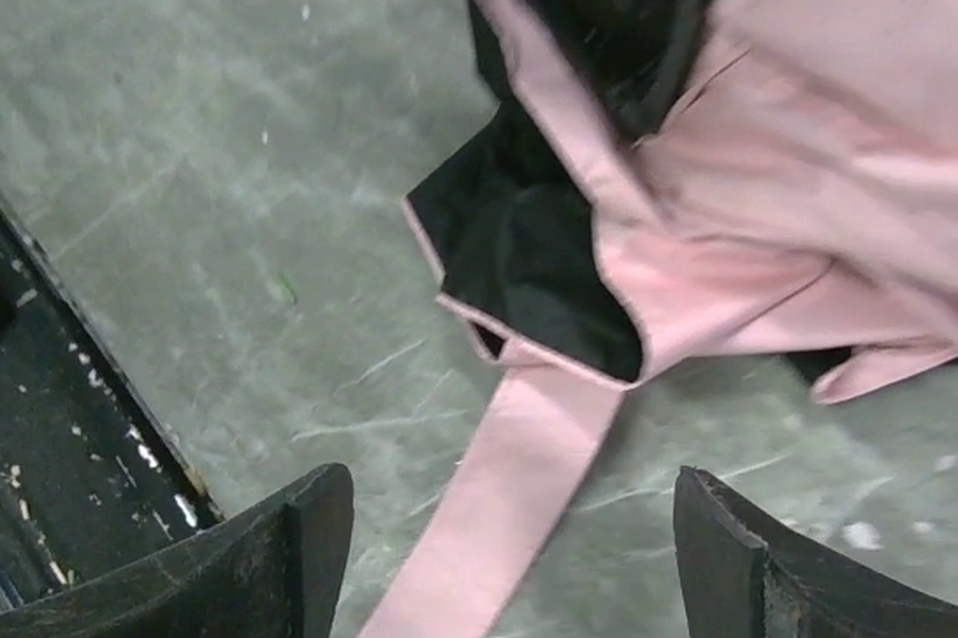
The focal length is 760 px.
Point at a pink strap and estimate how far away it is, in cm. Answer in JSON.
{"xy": [551, 413], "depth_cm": 20.7}
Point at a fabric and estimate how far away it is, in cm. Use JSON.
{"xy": [953, 152], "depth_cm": 14.3}
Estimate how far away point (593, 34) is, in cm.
17.5
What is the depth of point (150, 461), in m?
0.23
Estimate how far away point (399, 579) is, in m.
0.21
